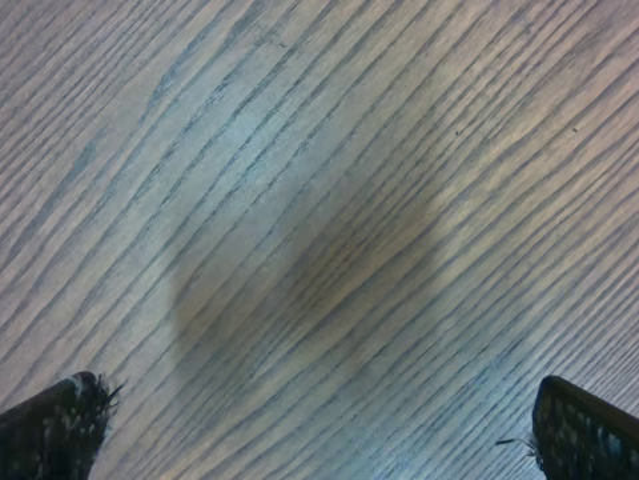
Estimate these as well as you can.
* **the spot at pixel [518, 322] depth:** 19.1 cm.
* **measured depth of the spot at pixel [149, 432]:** 19.2 cm.
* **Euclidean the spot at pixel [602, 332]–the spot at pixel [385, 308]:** 10.0 cm.
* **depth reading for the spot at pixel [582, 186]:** 18.7 cm.
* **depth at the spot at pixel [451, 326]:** 19.1 cm.
